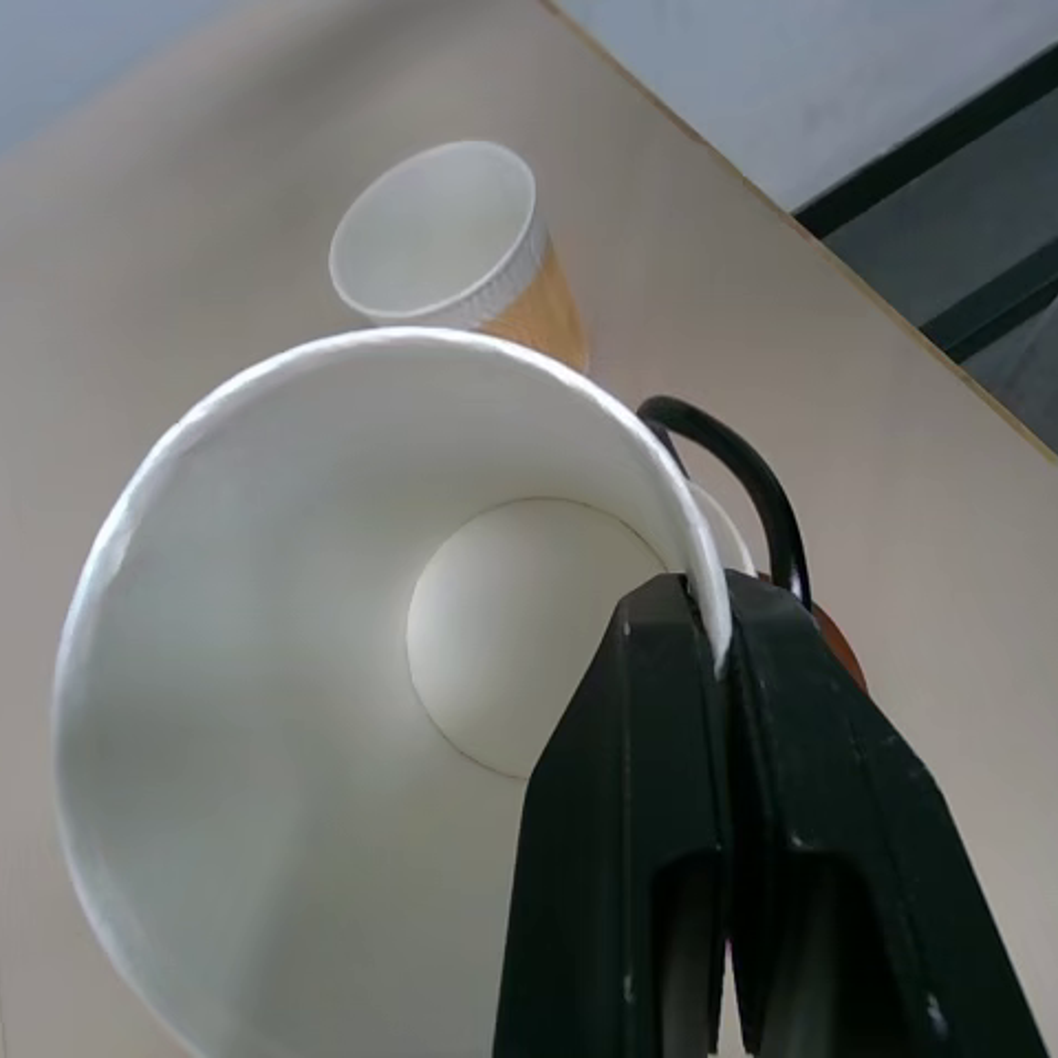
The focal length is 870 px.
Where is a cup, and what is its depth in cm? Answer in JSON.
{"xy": [353, 583], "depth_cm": 14.2}
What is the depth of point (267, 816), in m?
0.115
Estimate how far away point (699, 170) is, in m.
0.363
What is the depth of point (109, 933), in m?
0.088
